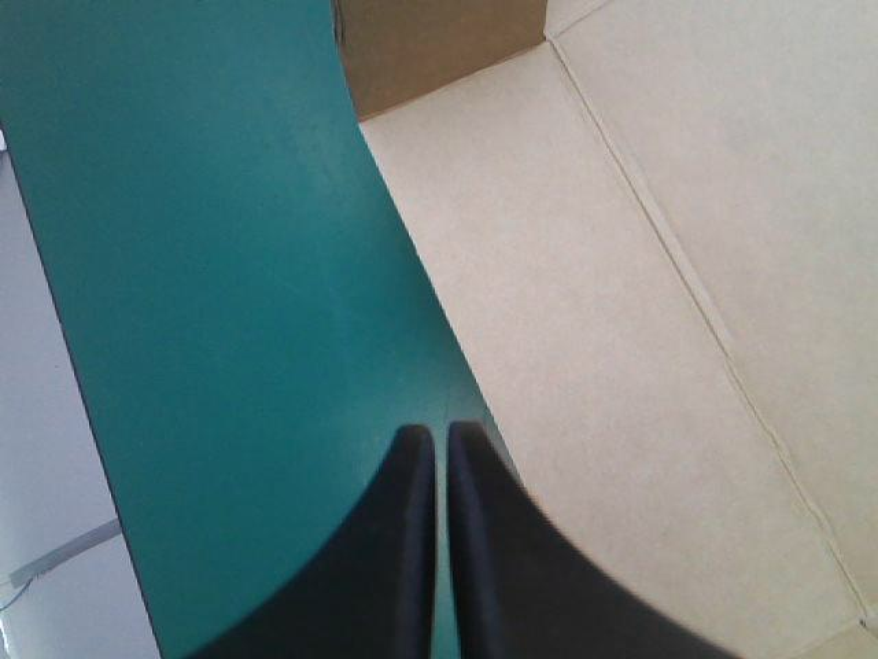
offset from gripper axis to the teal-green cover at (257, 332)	10 centimeters left / 9 centimeters down
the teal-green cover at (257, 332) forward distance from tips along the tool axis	26 centimeters
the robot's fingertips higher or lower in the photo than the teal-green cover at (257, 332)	lower
